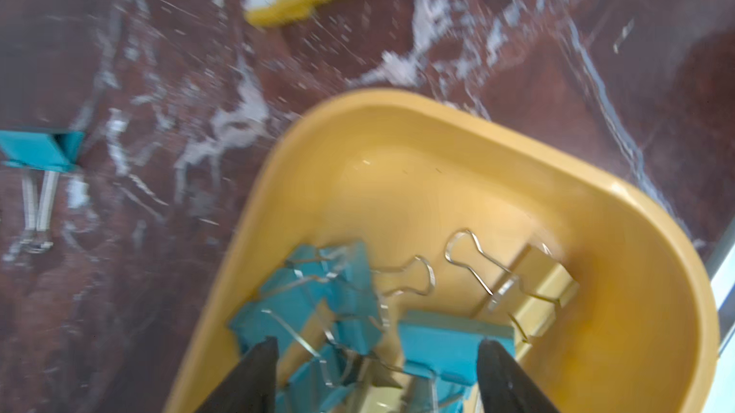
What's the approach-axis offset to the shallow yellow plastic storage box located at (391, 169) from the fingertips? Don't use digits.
ten centimetres

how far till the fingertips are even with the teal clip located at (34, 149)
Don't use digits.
thirteen centimetres

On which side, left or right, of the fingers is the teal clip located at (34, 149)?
left

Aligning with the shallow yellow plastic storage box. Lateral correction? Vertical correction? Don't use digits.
right one centimetre; up one centimetre

